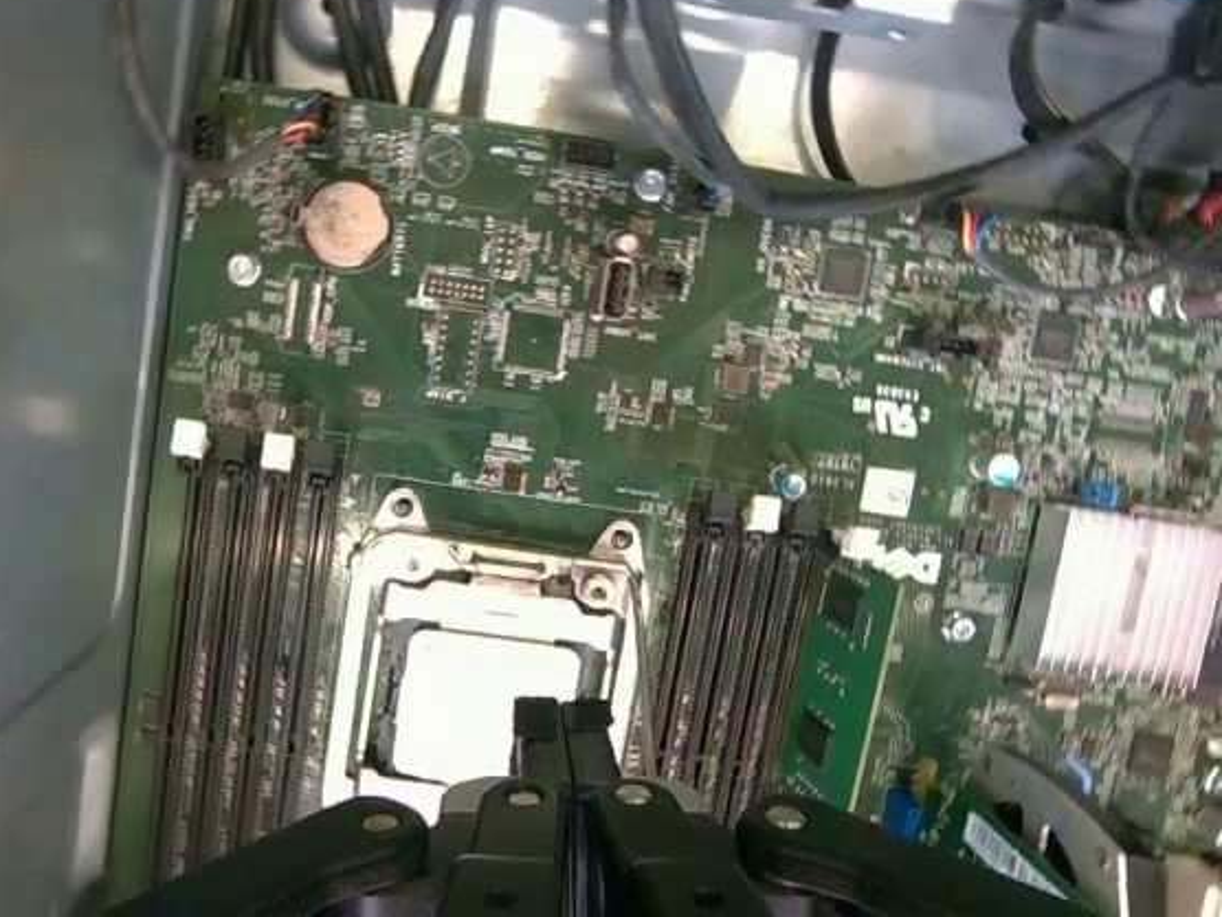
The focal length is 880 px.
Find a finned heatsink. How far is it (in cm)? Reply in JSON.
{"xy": [1121, 588], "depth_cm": 21.7}
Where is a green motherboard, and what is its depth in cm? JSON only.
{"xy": [530, 328], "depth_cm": 21.6}
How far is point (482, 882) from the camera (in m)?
0.091
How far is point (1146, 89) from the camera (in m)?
0.194
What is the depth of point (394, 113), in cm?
21.0
